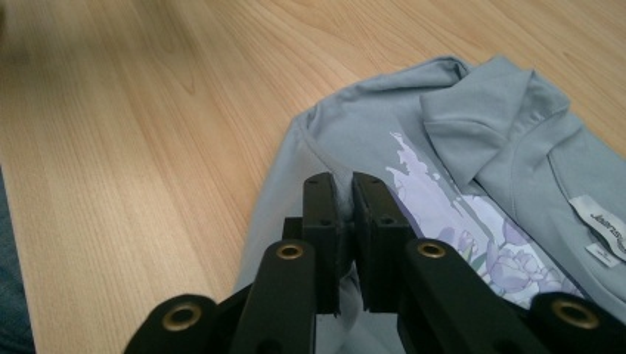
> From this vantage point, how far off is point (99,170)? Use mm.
roughly 199 millimetres
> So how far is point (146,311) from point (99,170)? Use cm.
roughly 9.5 centimetres
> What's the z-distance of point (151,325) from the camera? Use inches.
roughly 2.1 inches
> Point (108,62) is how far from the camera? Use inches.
roughly 9.5 inches
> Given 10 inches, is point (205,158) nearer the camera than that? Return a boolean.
true
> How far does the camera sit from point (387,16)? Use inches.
roughly 11.3 inches
